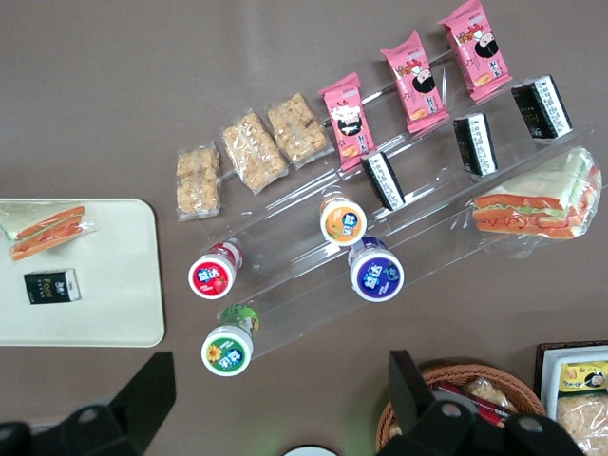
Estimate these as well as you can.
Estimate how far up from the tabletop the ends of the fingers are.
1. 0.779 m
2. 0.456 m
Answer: 2. 0.456 m
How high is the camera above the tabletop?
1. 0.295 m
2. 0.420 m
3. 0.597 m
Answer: 3. 0.597 m
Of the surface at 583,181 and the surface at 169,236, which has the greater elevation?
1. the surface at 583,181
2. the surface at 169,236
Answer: 1. the surface at 583,181
